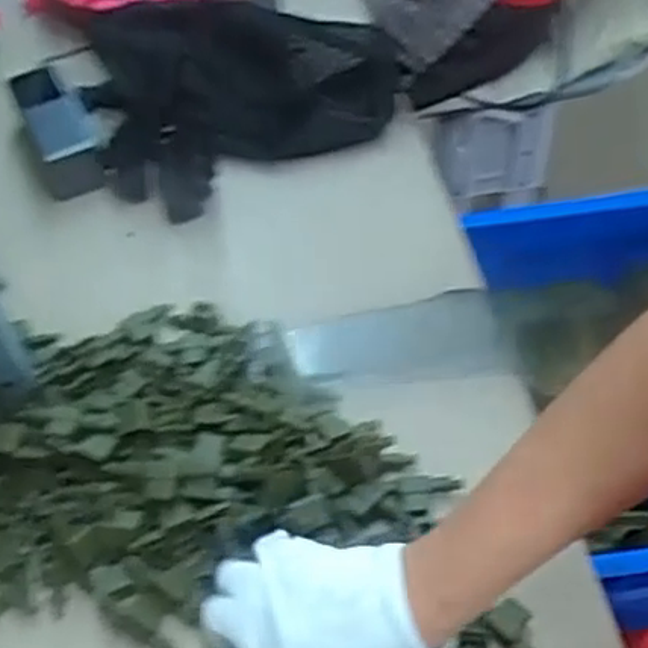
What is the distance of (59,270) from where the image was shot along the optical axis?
83.5cm

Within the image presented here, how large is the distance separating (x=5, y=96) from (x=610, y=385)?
68.3 centimetres

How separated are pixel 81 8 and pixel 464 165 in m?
0.611

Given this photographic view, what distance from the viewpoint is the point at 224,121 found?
86.5cm

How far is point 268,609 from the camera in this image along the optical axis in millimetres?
485

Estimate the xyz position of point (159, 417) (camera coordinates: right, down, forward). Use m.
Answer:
(-0.116, 0.067, 0.654)

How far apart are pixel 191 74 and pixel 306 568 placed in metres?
0.526

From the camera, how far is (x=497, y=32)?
4.062 feet

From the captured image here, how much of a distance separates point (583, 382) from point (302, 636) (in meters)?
0.193

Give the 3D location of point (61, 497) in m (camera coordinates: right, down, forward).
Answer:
(-0.179, 0.119, 0.625)

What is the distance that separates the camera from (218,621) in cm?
50.3

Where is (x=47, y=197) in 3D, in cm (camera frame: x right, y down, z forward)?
(-24.7, -11.0, 84.7)

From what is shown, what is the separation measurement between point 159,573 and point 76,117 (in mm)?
467

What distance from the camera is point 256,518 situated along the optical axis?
1.924 ft

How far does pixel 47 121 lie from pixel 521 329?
483 mm

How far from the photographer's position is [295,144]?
87.0 cm

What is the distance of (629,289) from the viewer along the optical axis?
98.1 cm

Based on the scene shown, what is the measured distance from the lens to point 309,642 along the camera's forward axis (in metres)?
0.477
